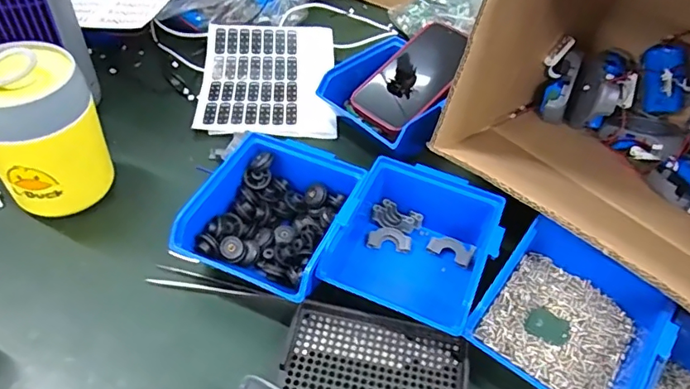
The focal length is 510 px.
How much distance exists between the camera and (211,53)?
25.26 inches

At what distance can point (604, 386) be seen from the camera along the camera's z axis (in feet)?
1.224

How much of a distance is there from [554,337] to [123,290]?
1.154 feet

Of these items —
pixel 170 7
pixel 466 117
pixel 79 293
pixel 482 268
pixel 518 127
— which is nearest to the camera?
pixel 482 268

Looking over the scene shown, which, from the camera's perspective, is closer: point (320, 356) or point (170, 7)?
point (320, 356)

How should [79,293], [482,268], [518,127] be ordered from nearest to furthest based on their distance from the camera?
[482,268] < [79,293] < [518,127]

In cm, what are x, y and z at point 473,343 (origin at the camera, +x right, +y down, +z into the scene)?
(9.6, 11.1, 37.8)

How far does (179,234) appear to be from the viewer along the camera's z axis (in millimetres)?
398

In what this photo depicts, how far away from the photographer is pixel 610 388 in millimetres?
372

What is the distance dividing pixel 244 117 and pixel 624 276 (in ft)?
1.321

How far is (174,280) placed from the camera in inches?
16.92

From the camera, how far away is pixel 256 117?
566 millimetres

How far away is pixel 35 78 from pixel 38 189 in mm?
94

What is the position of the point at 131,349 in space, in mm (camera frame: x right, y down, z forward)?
(-163, 118, 384)

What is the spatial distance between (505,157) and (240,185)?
0.261 m

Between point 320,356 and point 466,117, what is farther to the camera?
point 466,117

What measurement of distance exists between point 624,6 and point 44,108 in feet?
1.949

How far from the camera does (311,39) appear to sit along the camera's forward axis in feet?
2.163

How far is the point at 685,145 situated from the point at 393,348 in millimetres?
374

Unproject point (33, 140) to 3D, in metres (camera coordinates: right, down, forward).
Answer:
(-0.242, -0.042, 0.393)

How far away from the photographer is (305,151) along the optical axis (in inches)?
17.89

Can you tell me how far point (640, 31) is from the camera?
0.566 m

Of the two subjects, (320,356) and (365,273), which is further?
(365,273)
